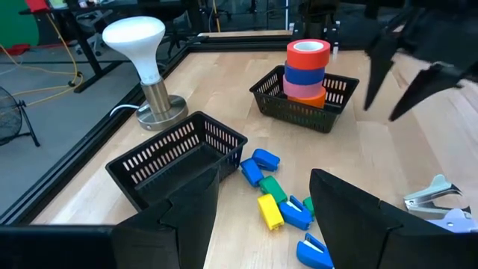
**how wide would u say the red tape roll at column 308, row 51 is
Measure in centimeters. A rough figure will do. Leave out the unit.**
6

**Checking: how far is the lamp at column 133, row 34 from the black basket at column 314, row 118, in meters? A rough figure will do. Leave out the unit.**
0.31

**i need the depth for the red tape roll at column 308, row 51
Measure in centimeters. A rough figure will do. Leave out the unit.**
35

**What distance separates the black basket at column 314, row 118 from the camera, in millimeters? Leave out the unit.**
385

